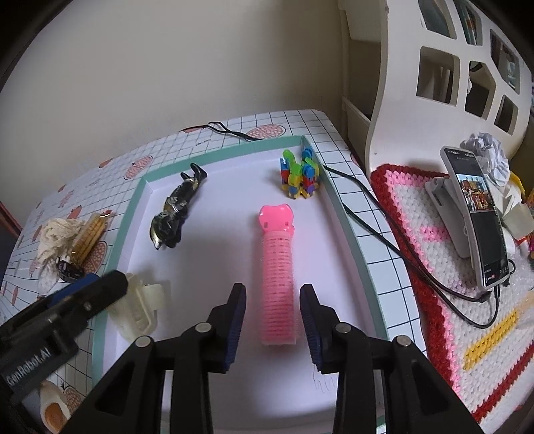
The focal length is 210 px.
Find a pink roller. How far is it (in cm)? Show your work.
Position in the image: (278, 277)
Edges: (261, 274), (293, 274)
Apparent span = 293 - 261 = 32 px
Actual span ≈ 2.2 cm
Distance from the camera = focal length * actual span / apparent span = 210 * 2.2 / 32 = 14.4 cm
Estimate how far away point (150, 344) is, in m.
0.062
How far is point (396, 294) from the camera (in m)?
0.141
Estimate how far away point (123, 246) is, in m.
0.186
